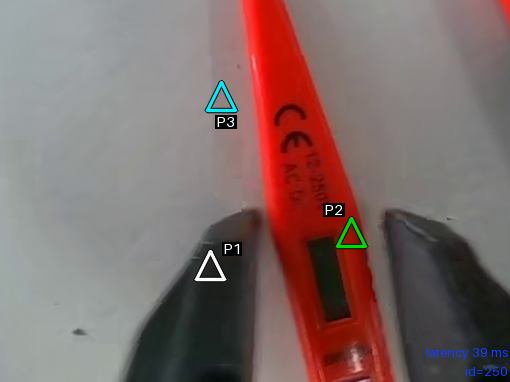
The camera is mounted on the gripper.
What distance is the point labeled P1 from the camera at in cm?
8.6
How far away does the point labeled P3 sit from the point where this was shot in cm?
9.8
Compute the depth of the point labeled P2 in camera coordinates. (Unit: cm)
10.0
